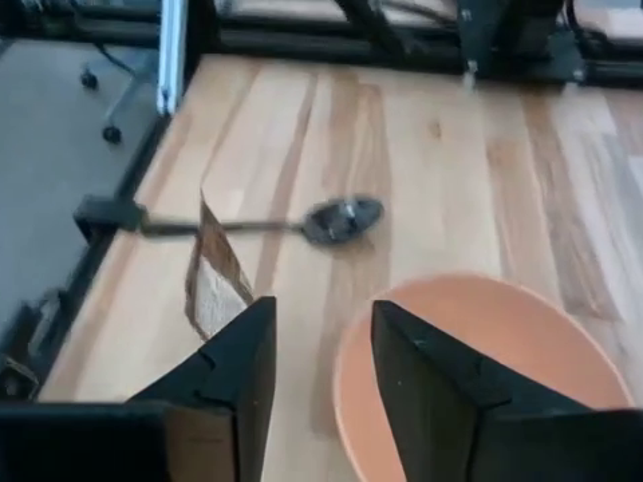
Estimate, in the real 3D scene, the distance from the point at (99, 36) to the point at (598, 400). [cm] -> Somewhere around 61.0 centimetres.
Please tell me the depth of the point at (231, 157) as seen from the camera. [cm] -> Estimated at 42.1 centimetres.
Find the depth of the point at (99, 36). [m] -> 0.519 metres from the camera.
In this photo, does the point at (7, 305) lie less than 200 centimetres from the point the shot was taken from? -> yes
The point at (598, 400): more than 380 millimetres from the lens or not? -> no
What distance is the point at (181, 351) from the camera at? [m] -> The camera is 0.307 metres from the point at (181, 351).
